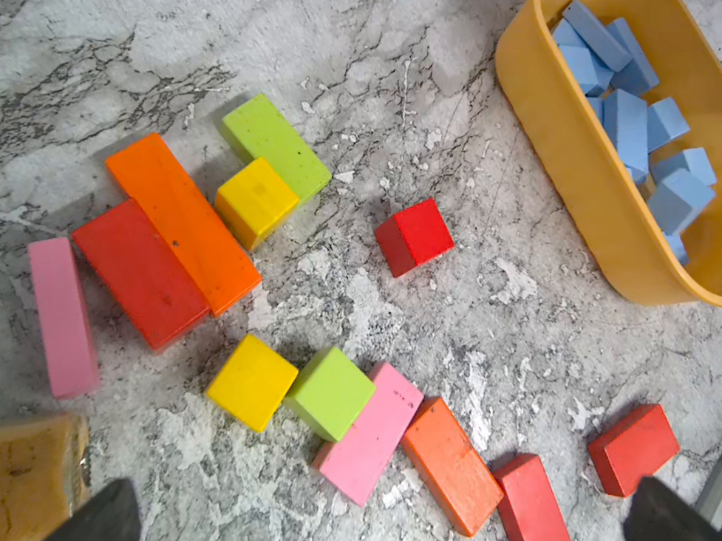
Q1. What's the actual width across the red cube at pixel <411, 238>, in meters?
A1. About 0.038 m.

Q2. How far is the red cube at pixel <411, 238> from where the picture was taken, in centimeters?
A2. About 26.6 cm.

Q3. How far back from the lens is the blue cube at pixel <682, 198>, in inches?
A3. About 14.1 in.

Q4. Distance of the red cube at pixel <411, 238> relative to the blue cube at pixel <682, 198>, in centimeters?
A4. About 22.3 cm.

